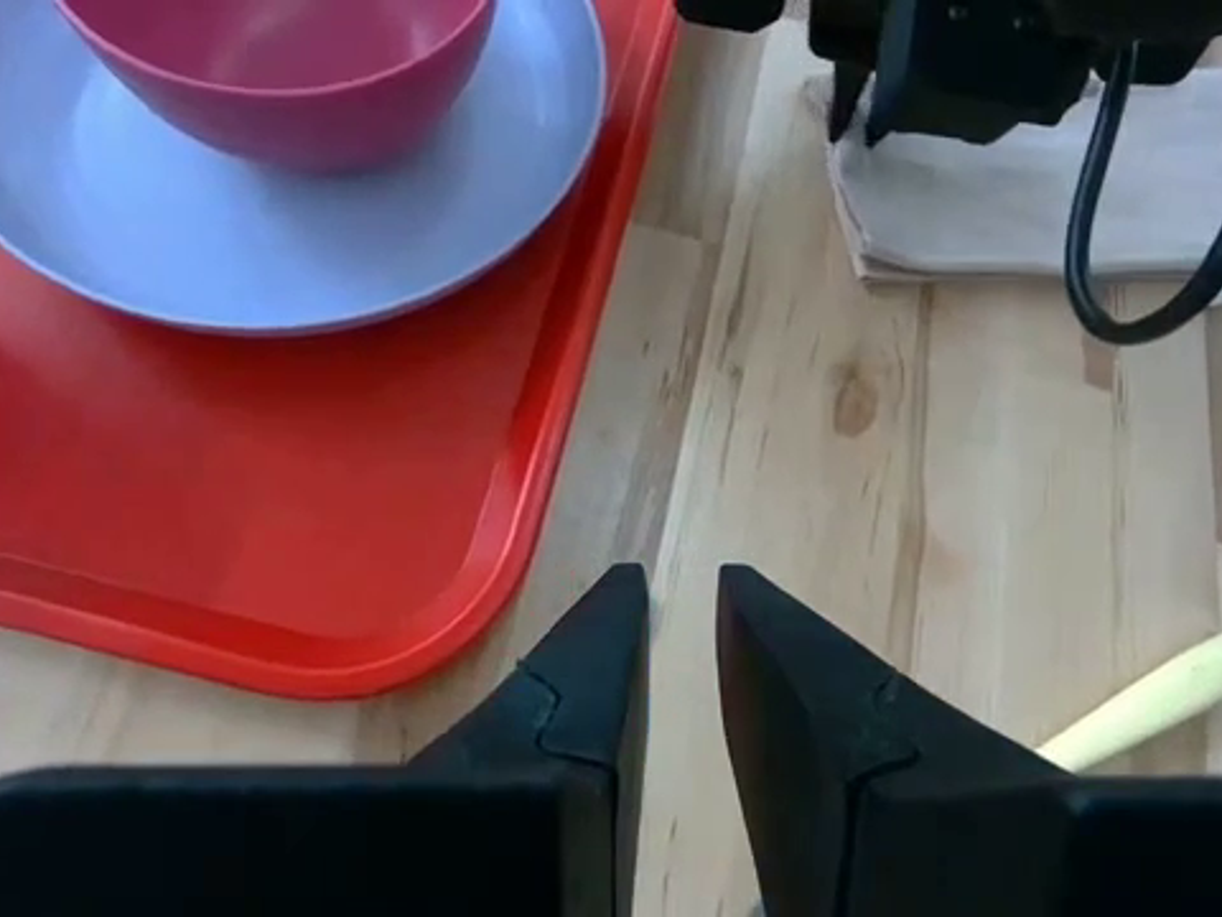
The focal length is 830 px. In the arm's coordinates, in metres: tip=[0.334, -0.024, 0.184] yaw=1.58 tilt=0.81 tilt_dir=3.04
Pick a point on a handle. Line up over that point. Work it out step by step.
Handle: at (1213, 671)
Going straight down, the gripper lands at: (582, 765)
Offset right in the image: about 0.225 m
Offset up in the image: about 0.033 m
Image right, in the arm's axes = (cos(yaw), sin(yaw)) = (cos(1.58), sin(1.58)) = (-0.009, 1.000)
Image up, in the arm's axes = (-sin(yaw), cos(yaw)) = (-1.000, -0.009)
Move = offset right * image right + offset up * image up = 0.225 * (-0.009, 1.000) + 0.033 * (-1.000, -0.009) = (-0.035, 0.225) m
Target = tip + move = (0.334, -0.024) + (-0.035, 0.225) = (0.299, 0.201) m
Length of the move = sqrt((-0.035)^2 + 0.225^2) = 0.228 m
Lined up before the move (within 0.02 m)? 0.228 >= 0.02, so no
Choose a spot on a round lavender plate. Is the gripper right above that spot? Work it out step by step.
Round lavender plate: at (222, 245)
Going straight down, the gripper lands at: (582, 765)
Offset right in the image: about -0.144 m
Offset up in the image: about 0.183 m
Image right, in the arm's axes = (cos(yaw), sin(yaw)) = (cos(1.58), sin(1.58)) = (-0.009, 1.000)
Image up, in the arm's axes = (-sin(yaw), cos(yaw)) = (-1.000, -0.009)
Move = offset right * image right + offset up * image up = -0.144 * (-0.009, 1.000) + 0.183 * (-1.000, -0.009) = (-0.182, -0.146) m
Target = tip + move = (0.334, -0.024) + (-0.182, -0.146) = (0.152, -0.170) m
Length of the move = sqrt((-0.182)^2 + (-0.146)^2) = 0.233 m
Lined up (within 0.02 m)? 0.233 >= 0.02, so no
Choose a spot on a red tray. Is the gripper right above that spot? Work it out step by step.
Red tray: at (240, 510)
Going straight down, the gripper lands at: (582, 765)
Offset right in the image: about -0.122 m
Offset up in the image: about 0.081 m
Image right, in the arm's axes = (cos(yaw), sin(yaw)) = (cos(1.58), sin(1.58)) = (-0.009, 1.000)
Image up, in the arm's axes = (-sin(yaw), cos(yaw)) = (-1.000, -0.009)
Move = offset right * image right + offset up * image up = -0.122 * (-0.009, 1.000) + 0.081 * (-1.000, -0.009) = (-0.080, -0.123) m
Target = tip + move = (0.334, -0.024) + (-0.080, -0.123) = (0.254, -0.147) m
Length of the move = sqrt((-0.080)^2 + (-0.123)^2) = 0.147 m
Lined up (within 0.02 m)? 0.147 >= 0.02, so no
